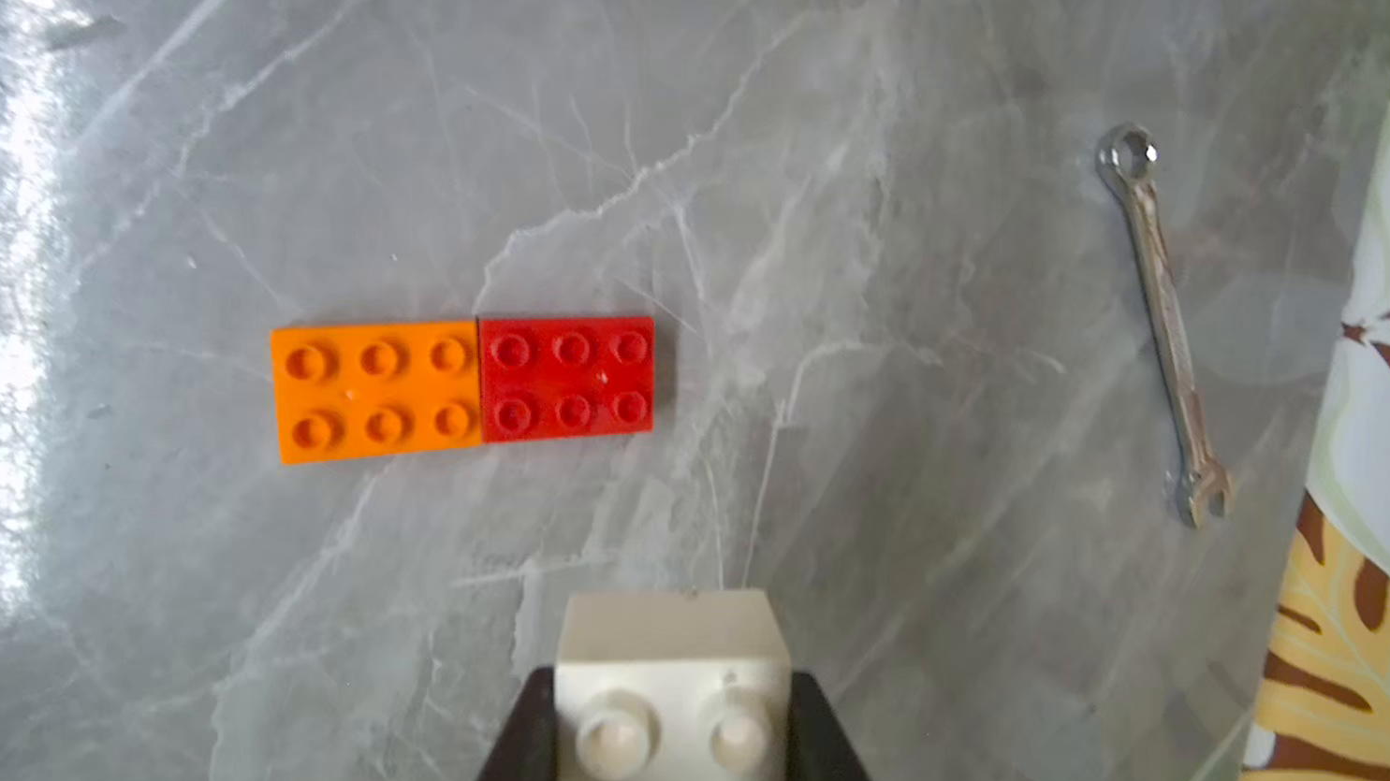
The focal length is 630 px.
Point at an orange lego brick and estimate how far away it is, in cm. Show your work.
Position in the image: (378, 391)
Edge pixels: (373, 326), (380, 454)
Span in pixels = sqrt((380 - 373)^2 + (454 - 326)^2) = 128 px
True span: about 3.0 cm
Depth = focal length * true span / span in pixels = 630 * 3.0 / 128 = 14.8 cm
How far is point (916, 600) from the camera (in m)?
0.248
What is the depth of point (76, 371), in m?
0.157
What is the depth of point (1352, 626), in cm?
32.6
